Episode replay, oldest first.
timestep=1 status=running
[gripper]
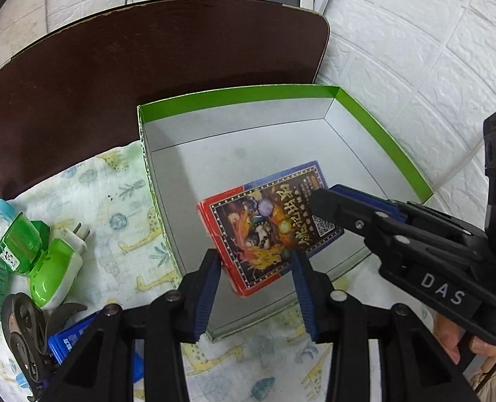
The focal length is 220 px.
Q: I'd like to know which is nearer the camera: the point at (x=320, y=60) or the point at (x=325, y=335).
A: the point at (x=325, y=335)
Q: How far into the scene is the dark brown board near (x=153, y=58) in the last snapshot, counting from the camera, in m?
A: about 0.152 m
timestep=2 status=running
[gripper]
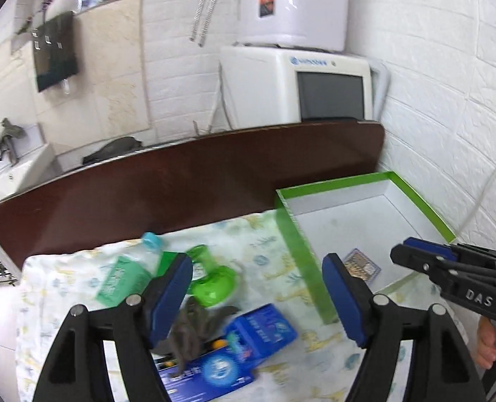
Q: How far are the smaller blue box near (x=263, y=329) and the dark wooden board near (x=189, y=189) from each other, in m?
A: about 0.207 m
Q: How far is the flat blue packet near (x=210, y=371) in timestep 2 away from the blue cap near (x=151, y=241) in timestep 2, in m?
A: about 0.201 m
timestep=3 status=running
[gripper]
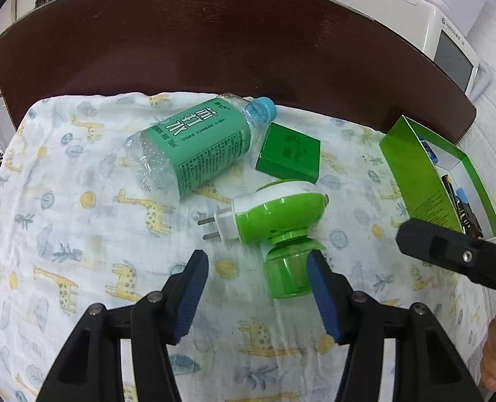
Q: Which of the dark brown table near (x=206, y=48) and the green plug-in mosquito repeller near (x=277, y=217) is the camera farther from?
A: the dark brown table
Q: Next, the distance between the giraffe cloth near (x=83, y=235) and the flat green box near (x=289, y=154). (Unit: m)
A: about 0.201 m
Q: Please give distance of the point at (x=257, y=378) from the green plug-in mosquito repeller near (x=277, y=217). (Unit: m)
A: about 0.116 m
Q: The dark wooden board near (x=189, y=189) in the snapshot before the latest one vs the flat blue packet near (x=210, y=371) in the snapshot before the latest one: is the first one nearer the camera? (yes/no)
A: no
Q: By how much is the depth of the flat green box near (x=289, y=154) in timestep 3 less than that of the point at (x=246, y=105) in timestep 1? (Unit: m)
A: 0.037 m
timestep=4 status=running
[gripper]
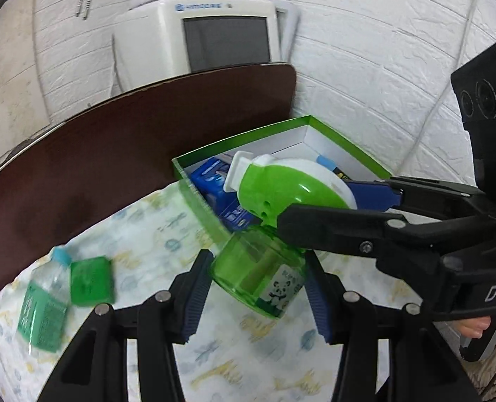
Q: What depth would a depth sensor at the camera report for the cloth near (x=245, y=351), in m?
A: about 0.188 m
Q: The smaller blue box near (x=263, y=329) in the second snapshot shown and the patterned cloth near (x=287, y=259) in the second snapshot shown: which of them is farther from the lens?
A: the patterned cloth
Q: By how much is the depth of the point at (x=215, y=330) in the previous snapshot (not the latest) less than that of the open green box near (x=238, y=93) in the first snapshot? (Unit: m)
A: 0.088 m
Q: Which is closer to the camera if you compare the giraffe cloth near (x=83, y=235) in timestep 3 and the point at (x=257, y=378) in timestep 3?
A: the point at (x=257, y=378) in timestep 3
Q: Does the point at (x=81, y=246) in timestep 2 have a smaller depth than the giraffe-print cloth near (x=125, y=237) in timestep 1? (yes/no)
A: no
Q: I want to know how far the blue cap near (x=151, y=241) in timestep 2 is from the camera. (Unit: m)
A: about 0.298 m
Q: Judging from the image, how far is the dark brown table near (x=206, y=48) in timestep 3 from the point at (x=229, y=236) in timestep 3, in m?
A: about 0.180 m
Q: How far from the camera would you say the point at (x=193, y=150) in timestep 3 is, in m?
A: about 0.143 m
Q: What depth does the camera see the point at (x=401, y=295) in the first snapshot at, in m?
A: about 0.184 m
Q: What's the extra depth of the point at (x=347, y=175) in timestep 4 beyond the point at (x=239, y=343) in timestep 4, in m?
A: about 0.180 m
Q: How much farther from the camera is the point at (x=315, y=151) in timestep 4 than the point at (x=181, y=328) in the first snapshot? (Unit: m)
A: 0.353 m
